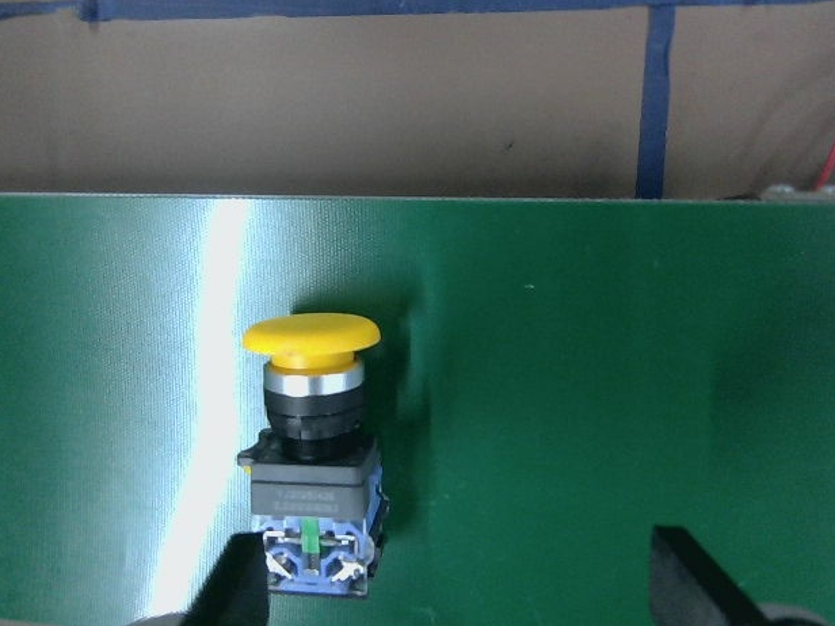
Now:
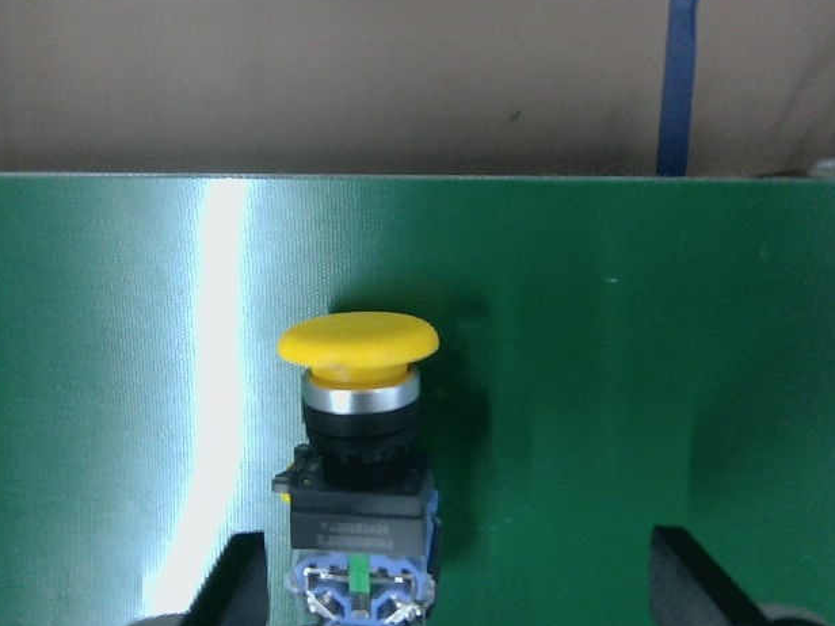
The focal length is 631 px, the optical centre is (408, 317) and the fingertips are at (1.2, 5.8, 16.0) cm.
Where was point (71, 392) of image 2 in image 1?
[71, 384]
